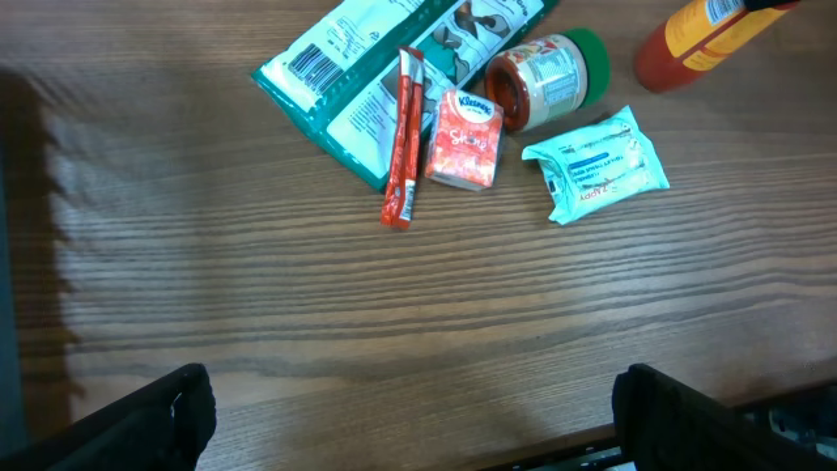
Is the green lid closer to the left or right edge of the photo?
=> right
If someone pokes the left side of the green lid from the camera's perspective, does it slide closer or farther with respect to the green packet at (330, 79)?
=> farther
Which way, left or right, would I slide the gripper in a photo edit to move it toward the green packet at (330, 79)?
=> left
